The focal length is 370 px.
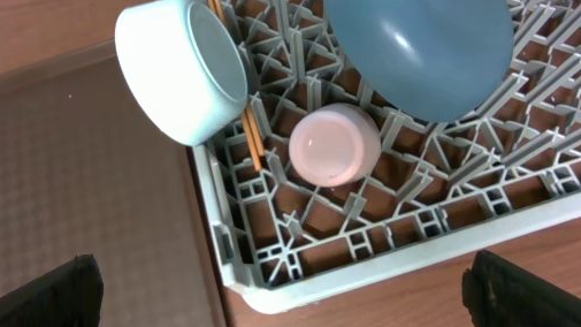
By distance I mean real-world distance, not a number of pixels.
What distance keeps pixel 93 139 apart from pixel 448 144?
38.1cm

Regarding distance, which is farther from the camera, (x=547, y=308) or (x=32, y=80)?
(x=32, y=80)

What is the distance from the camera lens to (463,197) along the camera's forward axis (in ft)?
1.158

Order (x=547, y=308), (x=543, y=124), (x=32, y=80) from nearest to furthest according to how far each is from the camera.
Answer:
(x=547, y=308) → (x=543, y=124) → (x=32, y=80)

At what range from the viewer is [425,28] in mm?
273

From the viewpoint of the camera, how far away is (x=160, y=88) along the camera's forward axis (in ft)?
0.806

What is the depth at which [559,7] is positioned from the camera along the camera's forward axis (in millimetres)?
403

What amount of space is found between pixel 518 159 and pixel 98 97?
0.447m

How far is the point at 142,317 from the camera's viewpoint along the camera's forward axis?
1.153ft

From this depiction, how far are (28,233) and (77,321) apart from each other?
1.246ft

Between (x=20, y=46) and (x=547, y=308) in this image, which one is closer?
(x=547, y=308)

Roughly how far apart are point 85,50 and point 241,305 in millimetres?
361

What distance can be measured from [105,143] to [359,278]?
30.4cm

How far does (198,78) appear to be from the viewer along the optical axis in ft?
0.825

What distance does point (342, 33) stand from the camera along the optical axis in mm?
287

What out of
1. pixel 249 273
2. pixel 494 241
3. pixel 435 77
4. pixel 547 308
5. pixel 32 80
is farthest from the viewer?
pixel 32 80

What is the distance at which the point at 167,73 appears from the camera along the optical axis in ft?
0.802

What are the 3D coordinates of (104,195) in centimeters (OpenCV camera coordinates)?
(-19.9, 3.4, 39.1)

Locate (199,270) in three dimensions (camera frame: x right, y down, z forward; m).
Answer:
(-0.088, 0.102, 0.360)

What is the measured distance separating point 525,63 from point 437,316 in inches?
10.50

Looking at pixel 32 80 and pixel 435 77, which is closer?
pixel 435 77

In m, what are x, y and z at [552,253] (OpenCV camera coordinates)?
(0.239, 0.082, 0.351)

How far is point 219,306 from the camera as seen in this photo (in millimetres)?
349
